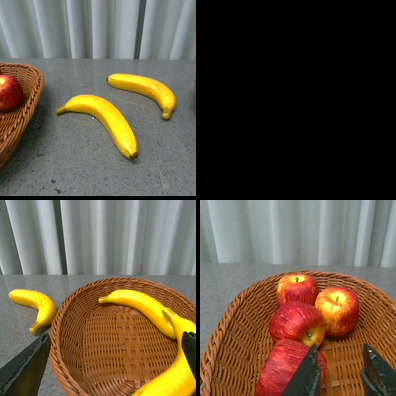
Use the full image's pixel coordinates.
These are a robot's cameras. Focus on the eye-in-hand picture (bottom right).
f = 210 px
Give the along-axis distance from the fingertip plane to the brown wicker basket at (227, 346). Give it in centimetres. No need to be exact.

11 centimetres or so.

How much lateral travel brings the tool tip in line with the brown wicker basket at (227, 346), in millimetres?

Just about 113 millimetres to the left.

